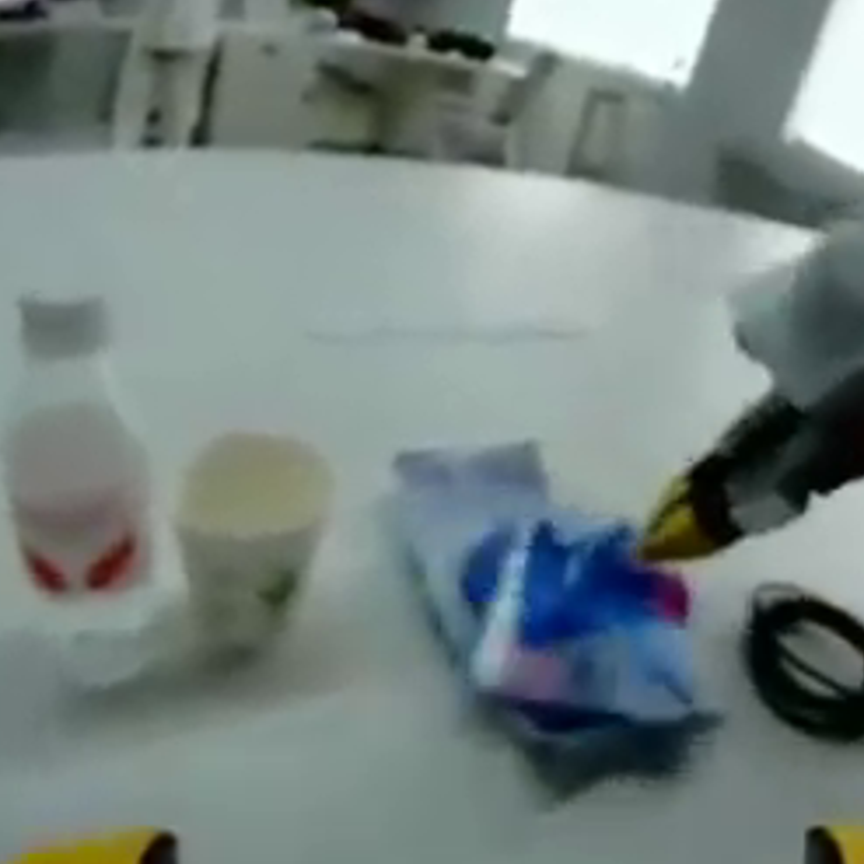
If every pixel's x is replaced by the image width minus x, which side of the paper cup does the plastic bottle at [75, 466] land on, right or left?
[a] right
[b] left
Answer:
a
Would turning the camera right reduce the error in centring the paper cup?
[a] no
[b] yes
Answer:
a
